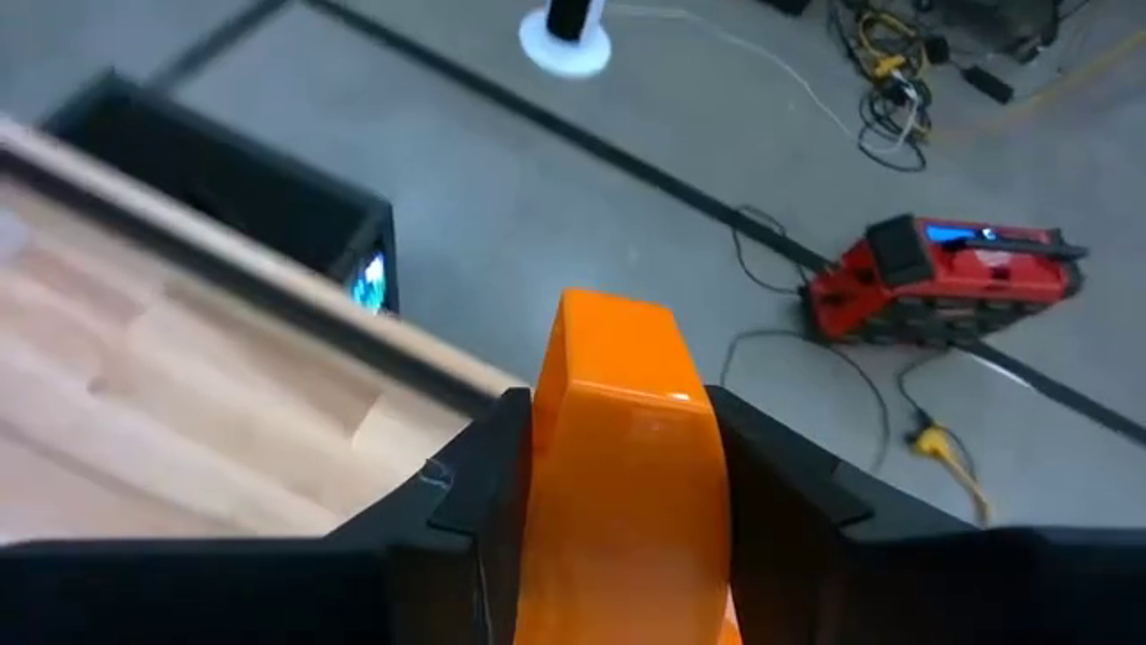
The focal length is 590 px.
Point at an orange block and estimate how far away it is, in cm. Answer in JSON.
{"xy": [625, 450], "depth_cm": 8.5}
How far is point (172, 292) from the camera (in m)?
0.414
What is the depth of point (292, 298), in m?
0.421
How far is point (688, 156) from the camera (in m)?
1.767
